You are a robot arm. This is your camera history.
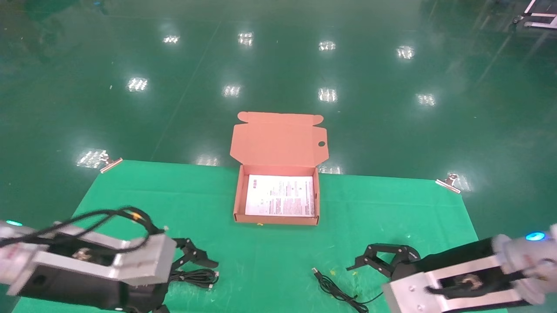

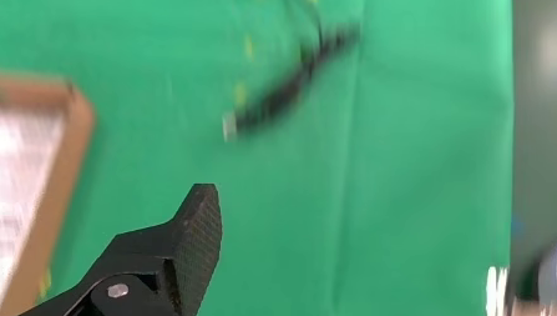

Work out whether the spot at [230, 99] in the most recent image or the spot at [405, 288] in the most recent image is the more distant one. the spot at [230, 99] in the most recent image
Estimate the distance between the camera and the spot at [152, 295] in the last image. 107 millimetres
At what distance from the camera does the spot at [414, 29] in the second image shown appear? 562 millimetres
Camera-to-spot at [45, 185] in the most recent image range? 483 millimetres
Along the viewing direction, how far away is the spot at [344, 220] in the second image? 472 millimetres
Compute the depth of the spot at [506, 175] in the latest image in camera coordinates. 477 millimetres
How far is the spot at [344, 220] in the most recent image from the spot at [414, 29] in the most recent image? 227 millimetres
